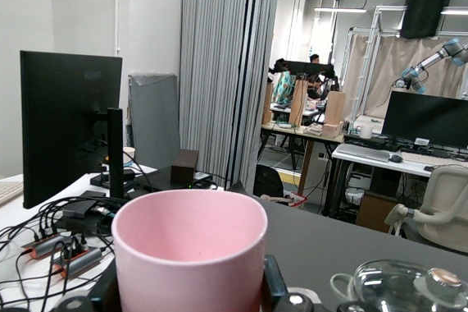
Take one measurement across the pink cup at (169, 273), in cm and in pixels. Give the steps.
Physical span ≈ 5.5 cm
Edges: (116, 273), (263, 273)
Apparent span = 263 - 116 = 147 px
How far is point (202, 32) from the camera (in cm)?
237.5
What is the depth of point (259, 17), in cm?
106.4
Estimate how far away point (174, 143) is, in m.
2.662
